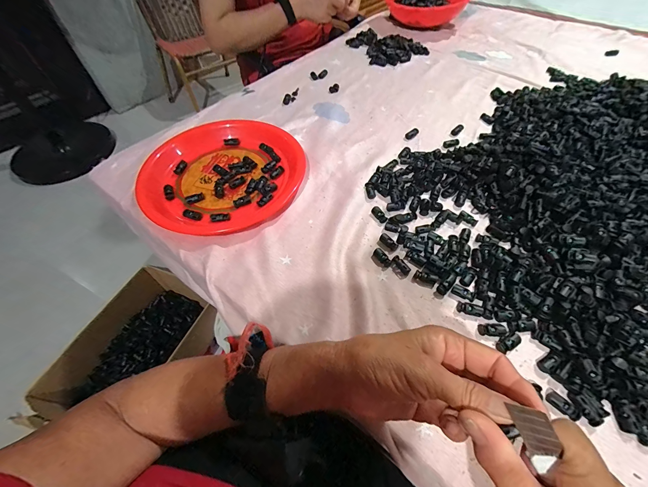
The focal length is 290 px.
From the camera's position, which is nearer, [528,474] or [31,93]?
[528,474]

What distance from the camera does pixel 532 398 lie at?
0.19 meters

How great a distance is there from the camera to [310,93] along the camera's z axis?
629 millimetres

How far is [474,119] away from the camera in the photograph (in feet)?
1.85

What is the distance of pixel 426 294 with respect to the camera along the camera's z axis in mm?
364

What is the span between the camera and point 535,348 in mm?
323

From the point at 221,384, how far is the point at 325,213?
269mm

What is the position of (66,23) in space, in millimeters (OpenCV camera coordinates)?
(-1009, -860, 1146)

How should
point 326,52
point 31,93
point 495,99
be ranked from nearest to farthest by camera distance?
1. point 495,99
2. point 326,52
3. point 31,93

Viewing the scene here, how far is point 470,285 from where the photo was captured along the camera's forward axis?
0.36 meters

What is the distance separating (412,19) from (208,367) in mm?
921

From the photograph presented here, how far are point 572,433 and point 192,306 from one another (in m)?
0.82

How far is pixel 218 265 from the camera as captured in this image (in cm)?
38.9

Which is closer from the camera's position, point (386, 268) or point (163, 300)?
point (386, 268)

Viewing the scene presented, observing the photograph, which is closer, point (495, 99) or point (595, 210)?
point (595, 210)

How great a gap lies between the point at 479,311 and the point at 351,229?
18.9cm

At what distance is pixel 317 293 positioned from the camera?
36.4 centimetres

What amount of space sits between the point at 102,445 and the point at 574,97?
777mm

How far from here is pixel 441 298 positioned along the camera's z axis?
360 millimetres

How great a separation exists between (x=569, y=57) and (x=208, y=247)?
0.91 metres

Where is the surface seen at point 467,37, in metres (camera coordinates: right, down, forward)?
(0.376, -0.540, 0.767)

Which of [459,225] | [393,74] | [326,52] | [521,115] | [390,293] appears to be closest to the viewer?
[390,293]

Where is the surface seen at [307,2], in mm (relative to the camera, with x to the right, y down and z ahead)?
(-39, -585, 711)
